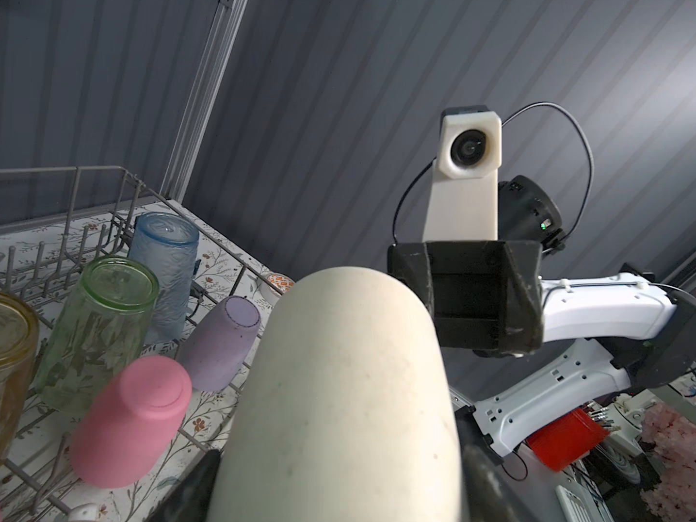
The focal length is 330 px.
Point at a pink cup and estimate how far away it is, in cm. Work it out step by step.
Position in the image: (124, 432)
Opposite edges: (97, 397), (166, 447)
Size in the image = √((166 − 97)² + (447 − 397)²) = 85 px
True size ≈ 6.9 cm
Depth = focal length × true size / size in the image = 330 × 6.9 / 85 = 26.8 cm
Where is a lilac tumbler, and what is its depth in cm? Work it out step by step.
Position in the image: (215, 350)
Opposite edges: (198, 325), (243, 361)
Size in the image = √((243 − 198)² + (361 − 325)²) = 58 px
True size ≈ 6.8 cm
Depth = focal length × true size / size in the image = 330 × 6.8 / 58 = 38.7 cm
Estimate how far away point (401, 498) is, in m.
0.065
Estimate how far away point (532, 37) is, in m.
0.565
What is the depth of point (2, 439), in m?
0.242
